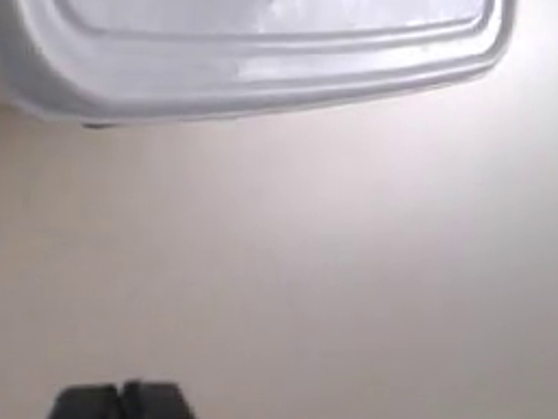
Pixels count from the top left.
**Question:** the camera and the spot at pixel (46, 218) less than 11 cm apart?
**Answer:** No.

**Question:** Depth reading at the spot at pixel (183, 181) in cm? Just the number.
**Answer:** 30.3

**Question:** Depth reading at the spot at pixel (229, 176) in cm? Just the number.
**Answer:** 31.7

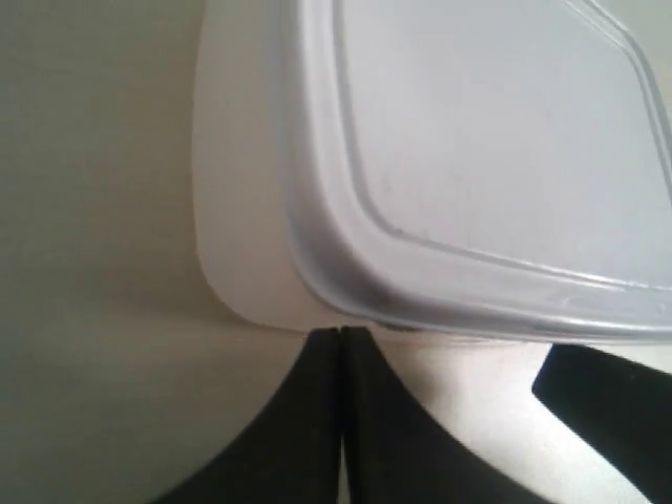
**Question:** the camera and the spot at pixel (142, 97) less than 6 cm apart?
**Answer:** No.

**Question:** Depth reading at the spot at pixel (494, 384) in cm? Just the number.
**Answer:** 20.6

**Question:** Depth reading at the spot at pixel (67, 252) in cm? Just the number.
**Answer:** 12.2

